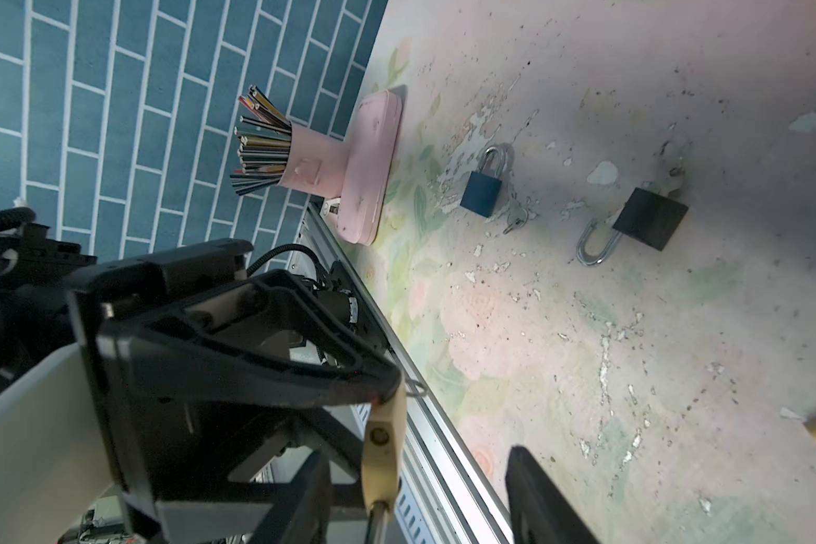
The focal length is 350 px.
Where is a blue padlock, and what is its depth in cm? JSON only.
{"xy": [482, 190], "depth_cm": 33.8}
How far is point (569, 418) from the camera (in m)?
0.258
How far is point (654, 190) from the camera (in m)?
0.230
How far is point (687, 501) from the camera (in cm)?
19.9
